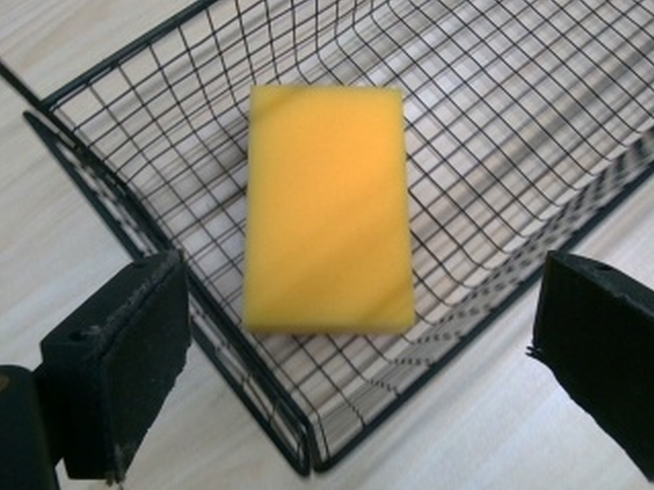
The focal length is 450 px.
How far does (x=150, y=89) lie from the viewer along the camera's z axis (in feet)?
0.761

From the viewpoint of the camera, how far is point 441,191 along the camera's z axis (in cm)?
22.6

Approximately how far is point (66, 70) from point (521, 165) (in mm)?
245

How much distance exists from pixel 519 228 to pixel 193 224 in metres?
0.162

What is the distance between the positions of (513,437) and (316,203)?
13.8 cm

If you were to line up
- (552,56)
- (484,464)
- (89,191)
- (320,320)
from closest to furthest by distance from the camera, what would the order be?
(89,191) → (320,320) → (484,464) → (552,56)

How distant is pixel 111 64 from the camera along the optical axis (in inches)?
5.96

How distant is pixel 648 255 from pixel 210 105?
22.9cm

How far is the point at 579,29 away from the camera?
0.826ft

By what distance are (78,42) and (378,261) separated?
202 mm

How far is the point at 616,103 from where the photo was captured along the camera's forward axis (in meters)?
0.243

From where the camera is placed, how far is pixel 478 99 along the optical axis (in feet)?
0.783

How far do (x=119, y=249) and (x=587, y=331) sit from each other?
0.647 ft

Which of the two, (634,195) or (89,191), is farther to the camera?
(634,195)

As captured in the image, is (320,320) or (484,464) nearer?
(320,320)

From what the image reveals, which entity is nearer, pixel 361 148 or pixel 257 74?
pixel 361 148

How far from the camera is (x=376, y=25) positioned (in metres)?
0.246

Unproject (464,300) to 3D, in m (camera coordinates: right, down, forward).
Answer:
(0.064, 0.026, 0.208)

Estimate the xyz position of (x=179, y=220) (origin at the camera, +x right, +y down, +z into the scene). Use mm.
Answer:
(-72, -12, 216)

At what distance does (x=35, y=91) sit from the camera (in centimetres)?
23.0

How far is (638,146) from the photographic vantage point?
0.218m

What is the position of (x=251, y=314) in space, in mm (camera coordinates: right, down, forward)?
(-30, 27, 174)

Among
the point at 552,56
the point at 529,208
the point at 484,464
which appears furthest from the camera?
the point at 552,56
